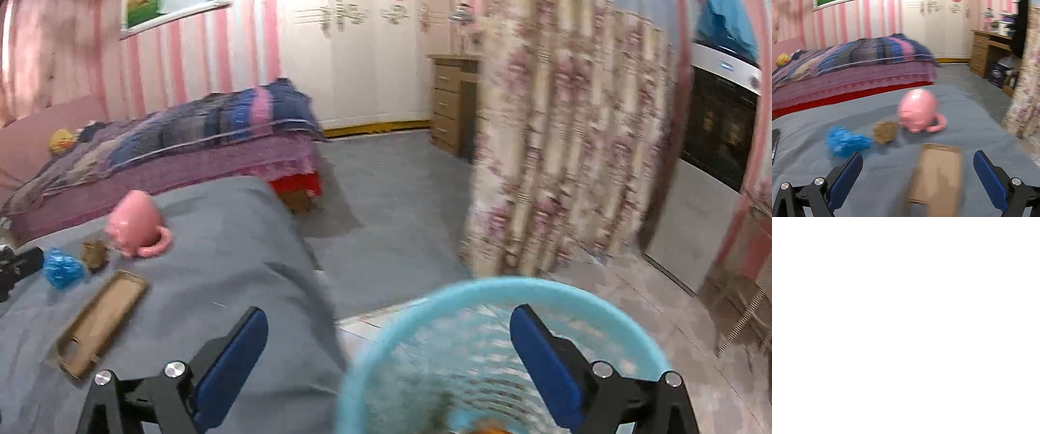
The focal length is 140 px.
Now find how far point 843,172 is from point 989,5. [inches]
121.7 inches
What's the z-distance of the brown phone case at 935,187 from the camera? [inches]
7.3 inches
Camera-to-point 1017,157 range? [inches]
8.0 inches
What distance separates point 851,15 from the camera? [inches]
90.1 inches
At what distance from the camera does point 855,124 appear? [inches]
12.4 inches
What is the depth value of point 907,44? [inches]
46.4 inches
